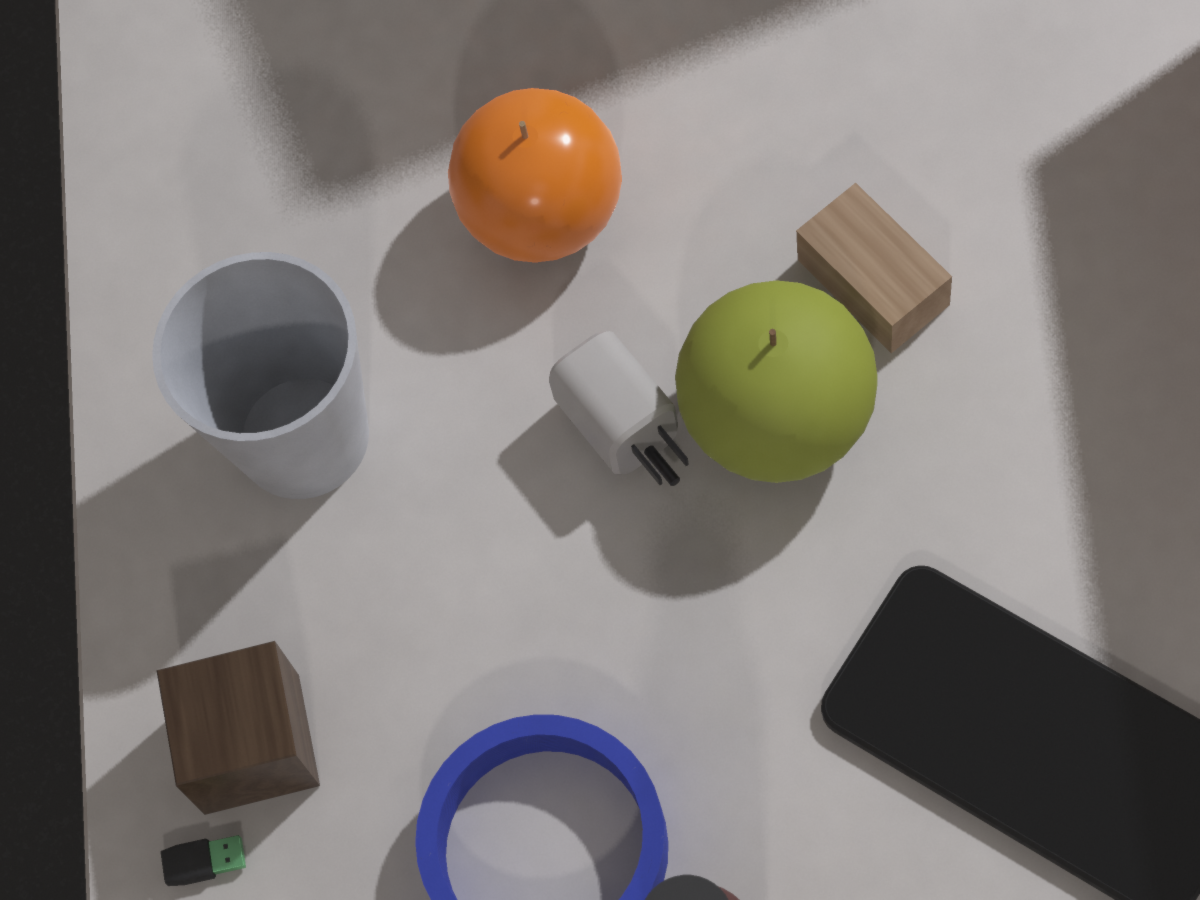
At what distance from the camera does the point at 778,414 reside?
36.74 inches

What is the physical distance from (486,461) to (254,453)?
10.7 centimetres

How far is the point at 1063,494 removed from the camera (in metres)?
0.978

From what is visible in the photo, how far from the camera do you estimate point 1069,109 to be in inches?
40.97

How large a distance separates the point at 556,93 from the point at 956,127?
0.554 ft

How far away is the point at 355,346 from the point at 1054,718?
29.3cm

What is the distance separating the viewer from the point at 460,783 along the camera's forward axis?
3.089 feet

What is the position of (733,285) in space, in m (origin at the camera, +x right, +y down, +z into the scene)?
(0.054, -0.067, 1.025)

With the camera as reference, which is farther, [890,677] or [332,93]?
[332,93]

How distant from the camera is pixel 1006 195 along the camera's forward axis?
40.50 inches

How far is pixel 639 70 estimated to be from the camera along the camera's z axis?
3.500 feet

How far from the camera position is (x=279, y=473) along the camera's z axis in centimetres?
96.8

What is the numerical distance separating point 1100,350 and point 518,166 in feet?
0.791

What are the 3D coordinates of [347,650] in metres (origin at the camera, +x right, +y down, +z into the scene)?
(-0.098, 0.078, 0.982)

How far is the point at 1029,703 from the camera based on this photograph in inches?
37.02

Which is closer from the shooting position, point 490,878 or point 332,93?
point 490,878

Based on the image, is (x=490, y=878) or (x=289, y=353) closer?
(x=490, y=878)
